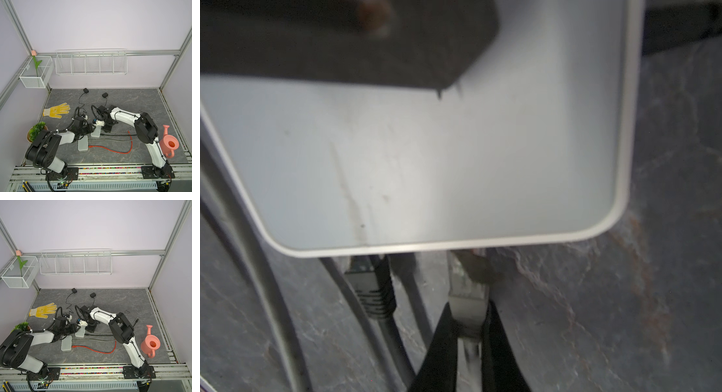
What's the distance from my viewpoint to the black plug seen at (372, 292) in centimetres?
About 8.4 centimeters.
Does the gap between the lens and the spot at pixel (403, 297) exceed 5 centimeters? (Y/N)
Y.
How far into the scene is the white box seen at (421, 153), counting from the camera in centimetres?
About 5.5 centimeters.
